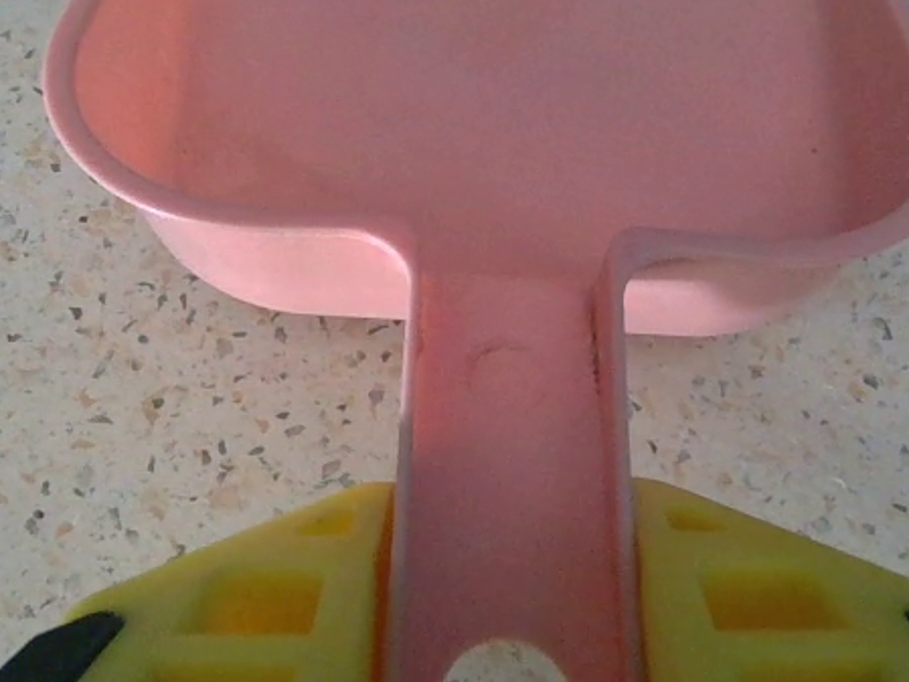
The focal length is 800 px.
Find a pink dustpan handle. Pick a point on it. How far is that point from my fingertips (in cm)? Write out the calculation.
Where the fingertips would meet: at (508, 531), depth ≈ 9.3 cm
Pink dustpan handle: at (515, 527), depth ≈ 8.4 cm
Forward = object depth - fingertip depth = 8.4 - 9.3 = -0.9 cm
Right of the fingertips ≈ 0.1 cm
Down from the fingertips ≈ -0.4 cm
Distance = √(forward² + right² + down²) = √((-0.9)² + 0.1² + (-0.4)²) = 1.0 cm
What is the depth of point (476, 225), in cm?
14.2
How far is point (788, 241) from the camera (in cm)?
10.3
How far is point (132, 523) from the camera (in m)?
0.129
